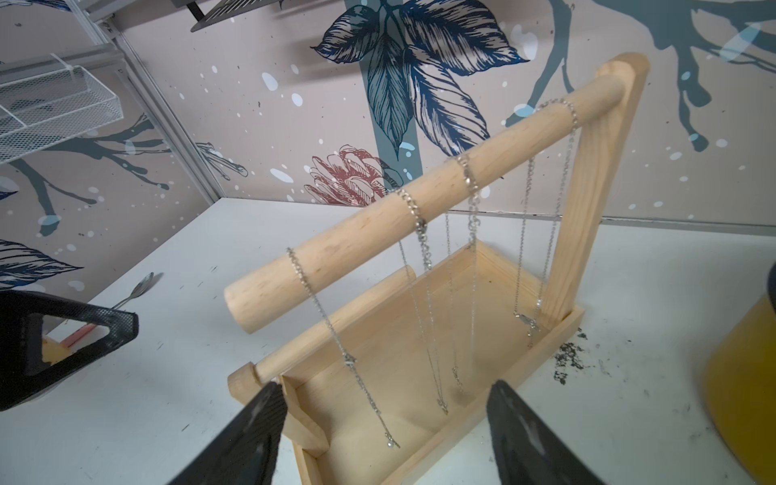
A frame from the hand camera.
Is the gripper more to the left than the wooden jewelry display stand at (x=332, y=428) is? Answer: No.
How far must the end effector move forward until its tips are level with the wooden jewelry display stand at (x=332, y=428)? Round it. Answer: 11 cm.
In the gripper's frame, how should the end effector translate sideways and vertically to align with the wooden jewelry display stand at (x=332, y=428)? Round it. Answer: Left: 6 cm / down: 20 cm.
